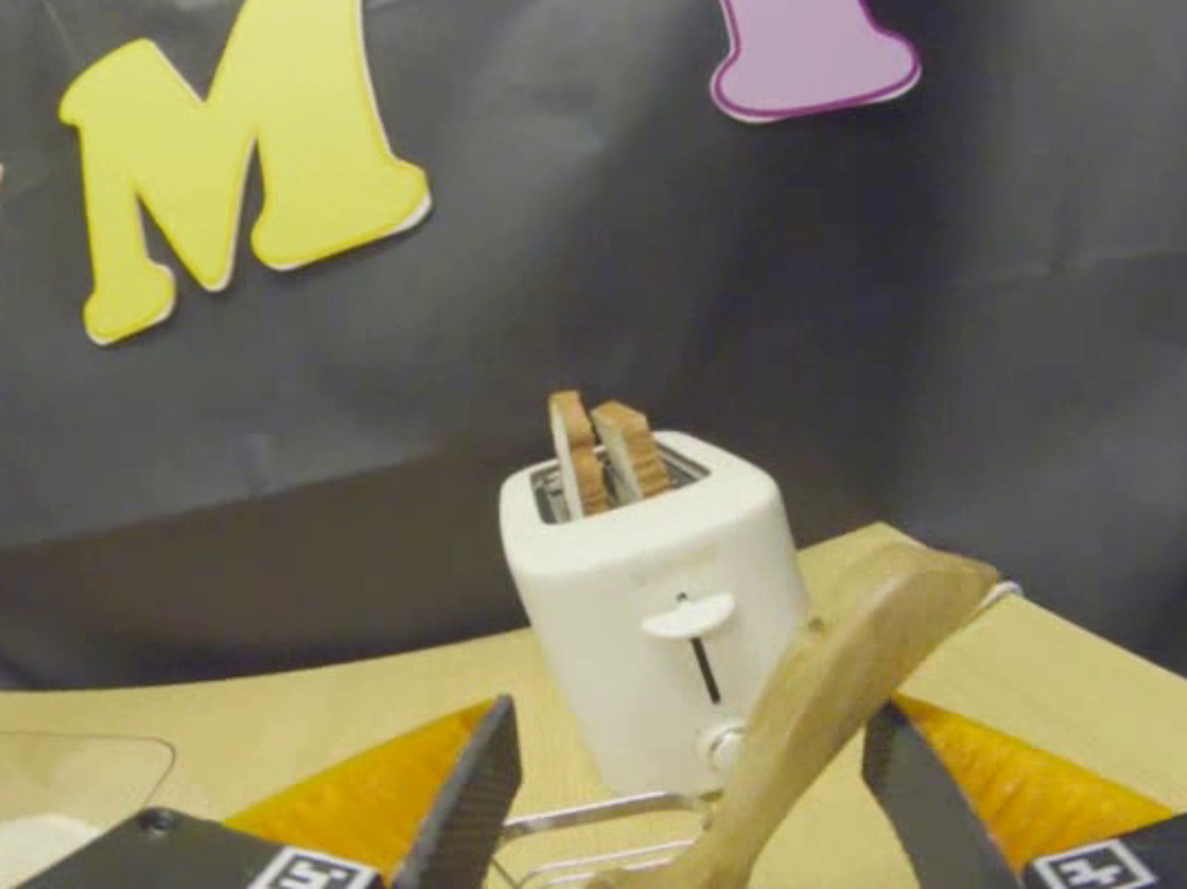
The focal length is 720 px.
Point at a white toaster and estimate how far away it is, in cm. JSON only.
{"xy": [655, 581], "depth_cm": 26.3}
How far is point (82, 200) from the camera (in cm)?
44.9
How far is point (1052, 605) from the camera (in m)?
0.531
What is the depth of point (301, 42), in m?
0.426
